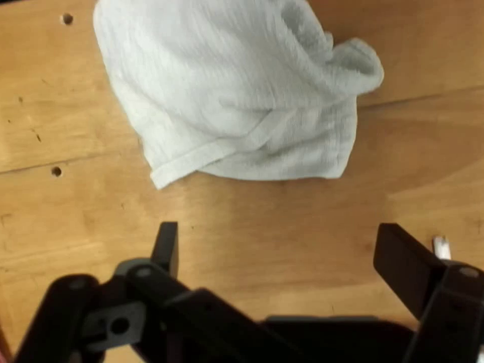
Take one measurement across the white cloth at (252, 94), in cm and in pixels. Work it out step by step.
True size ≈ 19.7 cm
Endpoints: (115, 94), (359, 94)
Apparent size = 359 - 115 = 244 px
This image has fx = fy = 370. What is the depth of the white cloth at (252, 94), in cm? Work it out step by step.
Depth = focal length · true size / apparent size = 370 · 19.7 / 244 = 29.9 cm
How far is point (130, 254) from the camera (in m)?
0.341
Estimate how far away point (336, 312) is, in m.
0.334
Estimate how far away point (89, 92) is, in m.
0.323
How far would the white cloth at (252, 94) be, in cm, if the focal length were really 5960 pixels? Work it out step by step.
Depth = focal length · true size / apparent size = 5960 · 19.7 / 244 = 481.2 cm
